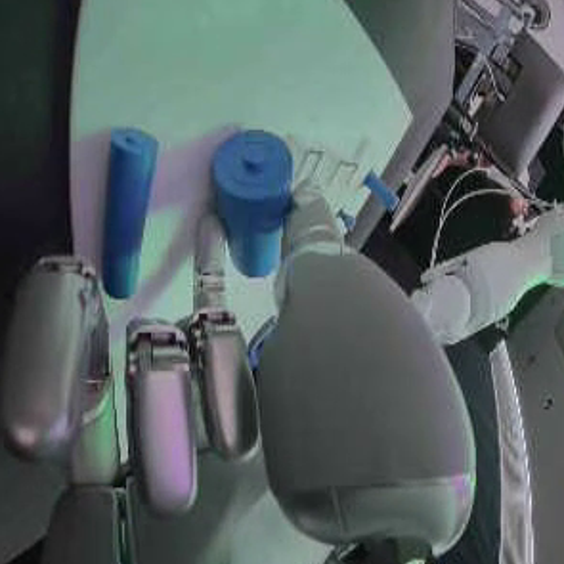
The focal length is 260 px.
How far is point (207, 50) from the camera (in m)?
0.07
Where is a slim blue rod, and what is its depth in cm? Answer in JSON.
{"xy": [127, 209], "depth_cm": 7.4}
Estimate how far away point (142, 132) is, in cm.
7.2
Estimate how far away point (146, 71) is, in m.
0.07
